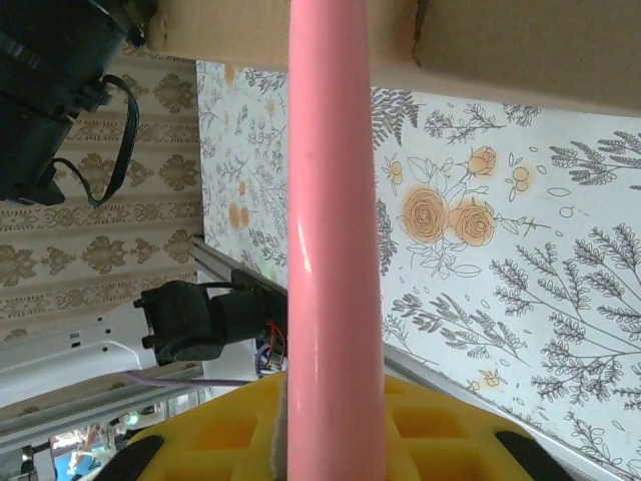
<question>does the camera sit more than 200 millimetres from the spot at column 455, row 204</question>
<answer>Yes</answer>
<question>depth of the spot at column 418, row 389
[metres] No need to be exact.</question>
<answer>0.08 metres</answer>
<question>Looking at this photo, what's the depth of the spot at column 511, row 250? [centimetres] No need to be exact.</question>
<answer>23 centimetres</answer>
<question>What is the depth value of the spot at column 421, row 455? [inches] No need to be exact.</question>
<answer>2 inches</answer>
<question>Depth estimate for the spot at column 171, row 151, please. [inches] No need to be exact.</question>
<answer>28 inches</answer>
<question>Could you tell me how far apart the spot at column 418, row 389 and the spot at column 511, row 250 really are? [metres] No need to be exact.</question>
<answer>0.18 metres</answer>
